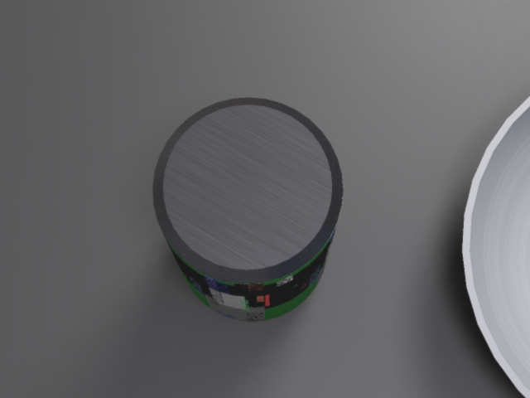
> Please identify which of the point at (348, 184) and the can at (248, 206) is nearest the camera.
the can at (248, 206)
> Work out how far the point at (281, 140) is from the camera's viewpoint.
around 391 mm
> I need the actual distance from the point at (423, 94) to the can at (248, 206), not the on-screen one.
around 165 mm
> From the camera, how far is the point at (423, 94)?
around 522 mm
